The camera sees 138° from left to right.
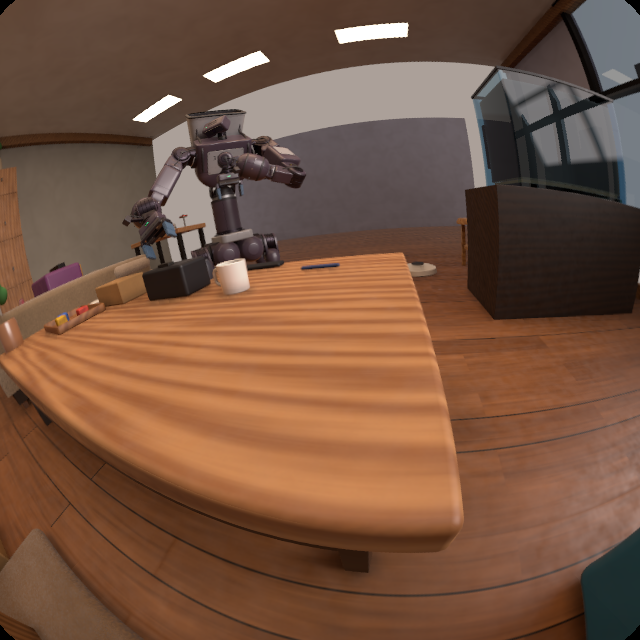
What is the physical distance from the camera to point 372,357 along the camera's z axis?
32.1 cm

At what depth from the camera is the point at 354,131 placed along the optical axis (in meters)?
6.082

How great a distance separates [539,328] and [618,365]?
1.641 feet

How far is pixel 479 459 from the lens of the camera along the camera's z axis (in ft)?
1.825

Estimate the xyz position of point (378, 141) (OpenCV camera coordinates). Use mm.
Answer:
(1606, -4900, 6064)

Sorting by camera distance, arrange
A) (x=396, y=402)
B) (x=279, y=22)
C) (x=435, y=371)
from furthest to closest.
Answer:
(x=279, y=22) > (x=435, y=371) > (x=396, y=402)

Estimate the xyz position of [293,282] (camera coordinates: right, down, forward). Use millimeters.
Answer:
(-73, -103, 728)

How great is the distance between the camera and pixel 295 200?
7314mm

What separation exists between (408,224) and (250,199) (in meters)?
4.841

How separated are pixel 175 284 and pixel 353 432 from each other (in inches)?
30.77

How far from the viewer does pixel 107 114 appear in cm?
215.8

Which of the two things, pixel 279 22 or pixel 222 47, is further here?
pixel 222 47

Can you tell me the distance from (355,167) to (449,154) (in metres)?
2.701

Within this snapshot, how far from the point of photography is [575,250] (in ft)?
3.133

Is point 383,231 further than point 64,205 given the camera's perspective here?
Yes

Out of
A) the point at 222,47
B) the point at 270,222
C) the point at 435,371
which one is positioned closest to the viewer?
the point at 435,371

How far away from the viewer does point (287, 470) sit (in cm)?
18.4

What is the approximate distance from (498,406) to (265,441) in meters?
0.824

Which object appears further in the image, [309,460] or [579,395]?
[579,395]

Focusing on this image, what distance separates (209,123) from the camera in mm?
1054

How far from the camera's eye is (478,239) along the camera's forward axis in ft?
4.577

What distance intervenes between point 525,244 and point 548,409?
86.3cm

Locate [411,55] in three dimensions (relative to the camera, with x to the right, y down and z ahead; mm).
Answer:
(1294, -3740, 2270)
